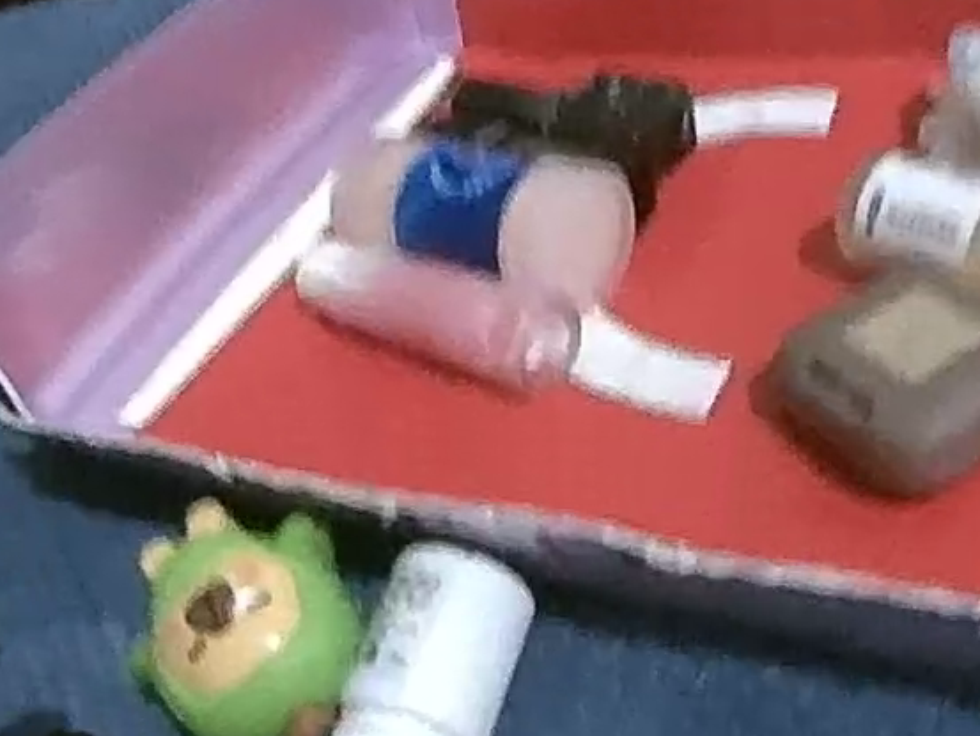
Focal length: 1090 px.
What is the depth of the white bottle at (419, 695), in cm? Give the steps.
Actual span ≈ 2.4 cm
Opposite edges: (356, 670), (494, 725)
Apparent span = √((494 - 356)² + (725 - 670)²) = 149 px
Depth = focal length · actual span / apparent span = 1090 · 2.4 / 149 = 17.6 cm
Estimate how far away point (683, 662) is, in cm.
19.1
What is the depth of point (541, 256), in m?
0.246
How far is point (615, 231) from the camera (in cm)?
25.7
